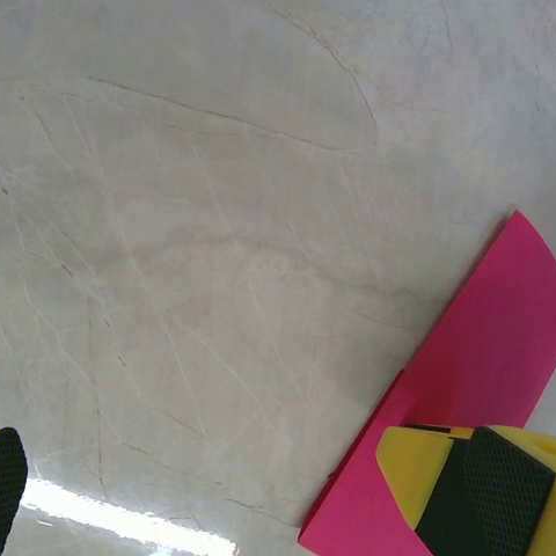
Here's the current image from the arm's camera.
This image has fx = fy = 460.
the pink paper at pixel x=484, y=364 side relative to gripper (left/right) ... Right
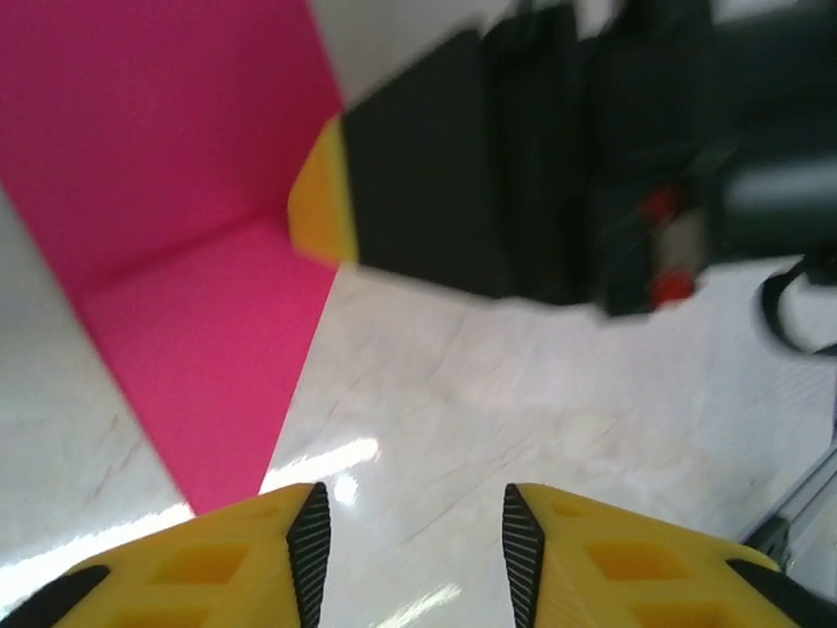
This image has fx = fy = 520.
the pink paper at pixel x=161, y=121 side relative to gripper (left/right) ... Left
